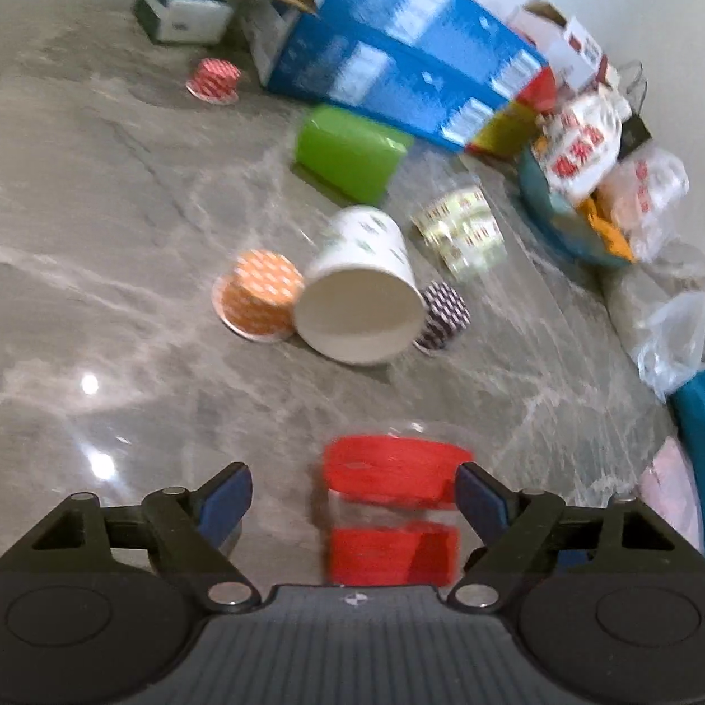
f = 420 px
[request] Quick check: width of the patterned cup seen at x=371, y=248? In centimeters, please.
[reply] about 6 cm
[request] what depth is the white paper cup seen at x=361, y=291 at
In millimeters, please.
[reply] about 207 mm
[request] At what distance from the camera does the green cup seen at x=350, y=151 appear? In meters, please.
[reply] about 0.28 m
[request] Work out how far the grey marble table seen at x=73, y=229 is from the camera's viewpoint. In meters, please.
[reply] about 0.19 m
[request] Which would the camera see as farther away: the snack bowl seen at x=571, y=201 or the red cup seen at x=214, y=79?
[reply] the snack bowl
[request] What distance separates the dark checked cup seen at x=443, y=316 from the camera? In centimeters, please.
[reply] about 27 cm
